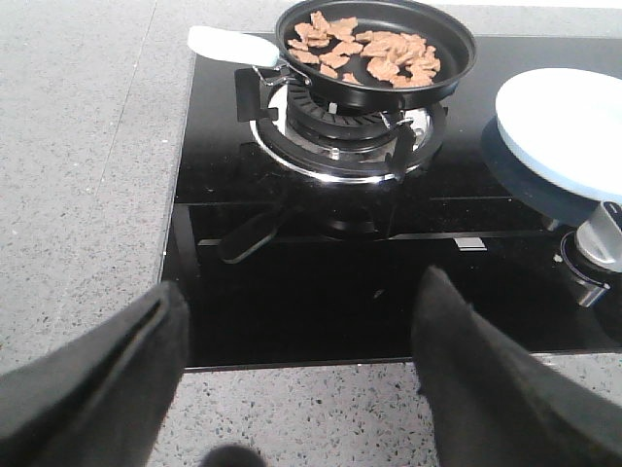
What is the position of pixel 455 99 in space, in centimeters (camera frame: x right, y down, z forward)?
(14.8, -11.5, 49.2)

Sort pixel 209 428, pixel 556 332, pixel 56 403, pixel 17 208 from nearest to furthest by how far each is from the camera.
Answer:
pixel 56 403
pixel 209 428
pixel 556 332
pixel 17 208

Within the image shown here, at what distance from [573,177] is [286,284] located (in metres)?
0.253

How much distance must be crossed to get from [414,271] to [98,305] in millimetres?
212

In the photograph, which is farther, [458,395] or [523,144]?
[523,144]

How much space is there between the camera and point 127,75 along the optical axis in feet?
1.613

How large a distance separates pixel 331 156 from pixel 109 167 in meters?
0.185

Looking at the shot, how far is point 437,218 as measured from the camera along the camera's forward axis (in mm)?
375

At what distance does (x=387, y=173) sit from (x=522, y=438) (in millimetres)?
328

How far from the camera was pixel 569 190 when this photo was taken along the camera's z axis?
39.9 cm

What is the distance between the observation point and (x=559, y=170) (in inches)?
15.62

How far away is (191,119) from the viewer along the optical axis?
44.6 centimetres

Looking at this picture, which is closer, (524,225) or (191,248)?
(191,248)

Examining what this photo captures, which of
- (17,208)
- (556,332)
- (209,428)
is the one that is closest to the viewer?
(209,428)

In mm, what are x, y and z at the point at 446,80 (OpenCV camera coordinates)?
(98, -96, 348)

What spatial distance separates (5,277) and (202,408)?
0.543 ft

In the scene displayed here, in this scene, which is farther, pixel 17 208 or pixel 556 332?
pixel 17 208

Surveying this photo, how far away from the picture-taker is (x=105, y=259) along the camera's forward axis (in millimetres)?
334

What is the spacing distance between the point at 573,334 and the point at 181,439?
249 mm

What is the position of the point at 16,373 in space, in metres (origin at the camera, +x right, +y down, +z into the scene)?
(-0.044, 0.024, 0.071)

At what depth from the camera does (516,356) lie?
0.078m

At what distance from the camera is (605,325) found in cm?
31.8

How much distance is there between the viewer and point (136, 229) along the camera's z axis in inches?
13.92
